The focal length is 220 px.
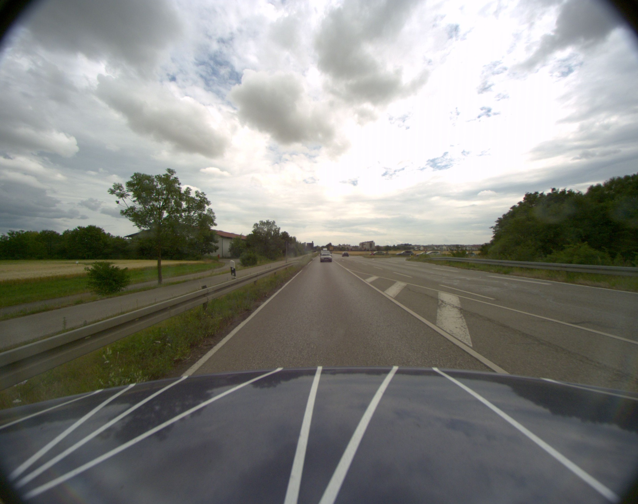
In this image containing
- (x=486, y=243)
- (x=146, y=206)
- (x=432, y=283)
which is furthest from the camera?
(x=486, y=243)

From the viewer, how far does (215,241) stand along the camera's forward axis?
173 ft

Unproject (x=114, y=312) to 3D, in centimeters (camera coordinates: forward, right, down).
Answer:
(712, -654, 183)

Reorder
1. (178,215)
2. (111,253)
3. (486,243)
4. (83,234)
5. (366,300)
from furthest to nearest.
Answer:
(111,253) > (83,234) > (486,243) > (178,215) > (366,300)

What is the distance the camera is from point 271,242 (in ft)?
158

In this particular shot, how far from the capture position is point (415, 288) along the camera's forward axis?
953 cm

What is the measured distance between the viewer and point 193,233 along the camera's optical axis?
14.0 meters

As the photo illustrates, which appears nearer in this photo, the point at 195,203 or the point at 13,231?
the point at 195,203

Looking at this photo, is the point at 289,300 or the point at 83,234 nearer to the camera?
the point at 289,300

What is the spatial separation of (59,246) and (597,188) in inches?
3556

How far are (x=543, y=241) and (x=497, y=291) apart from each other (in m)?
16.0

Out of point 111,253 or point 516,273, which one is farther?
point 111,253

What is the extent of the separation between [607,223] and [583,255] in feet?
42.9

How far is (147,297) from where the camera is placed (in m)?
9.51

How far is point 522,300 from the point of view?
6.89 meters

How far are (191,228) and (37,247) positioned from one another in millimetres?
71538

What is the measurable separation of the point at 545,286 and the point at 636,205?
23881 millimetres

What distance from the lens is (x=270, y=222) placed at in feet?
152

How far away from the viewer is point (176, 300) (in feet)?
28.6

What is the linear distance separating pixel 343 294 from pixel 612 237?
24.8 m

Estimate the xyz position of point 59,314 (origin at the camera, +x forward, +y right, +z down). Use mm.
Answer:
(6955, -8108, 1866)

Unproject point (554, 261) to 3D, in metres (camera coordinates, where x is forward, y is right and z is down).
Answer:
(12.38, 12.95, 0.38)

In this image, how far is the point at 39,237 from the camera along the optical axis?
48.7 metres
